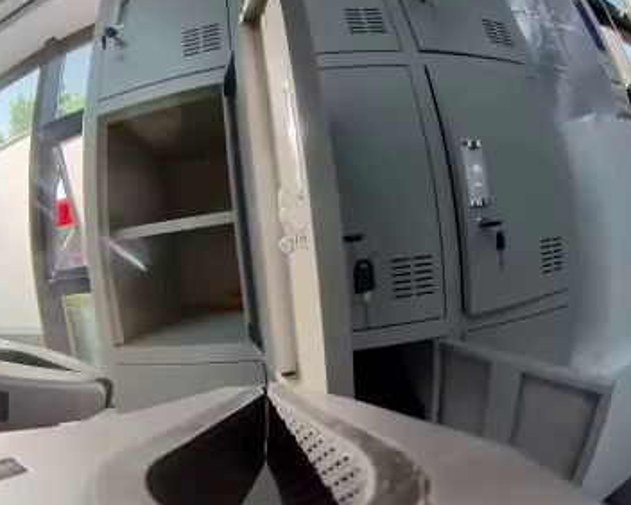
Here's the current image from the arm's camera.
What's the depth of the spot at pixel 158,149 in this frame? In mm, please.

558 mm

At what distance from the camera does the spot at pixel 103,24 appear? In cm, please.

34.8 cm

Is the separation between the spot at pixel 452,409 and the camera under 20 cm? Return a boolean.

false

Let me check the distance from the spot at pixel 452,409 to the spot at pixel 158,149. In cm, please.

80.7 cm

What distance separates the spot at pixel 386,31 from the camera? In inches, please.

15.8 in

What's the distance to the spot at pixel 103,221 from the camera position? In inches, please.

14.6 in

